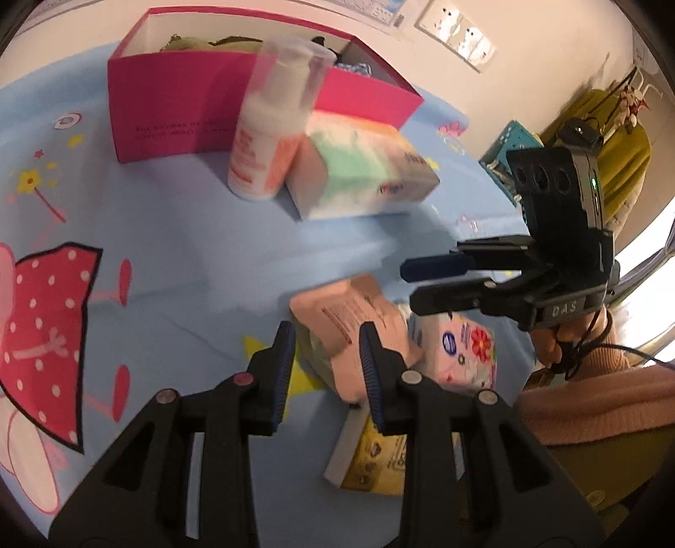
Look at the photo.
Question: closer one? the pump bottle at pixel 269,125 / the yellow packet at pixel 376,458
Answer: The yellow packet

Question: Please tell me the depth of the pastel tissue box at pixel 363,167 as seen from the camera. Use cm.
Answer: 16.4 cm

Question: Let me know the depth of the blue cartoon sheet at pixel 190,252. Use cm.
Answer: 14.2 cm

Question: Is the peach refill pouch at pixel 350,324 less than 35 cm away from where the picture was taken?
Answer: Yes

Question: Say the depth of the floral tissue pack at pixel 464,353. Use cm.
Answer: 15.3 cm

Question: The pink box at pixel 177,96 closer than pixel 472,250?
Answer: Yes

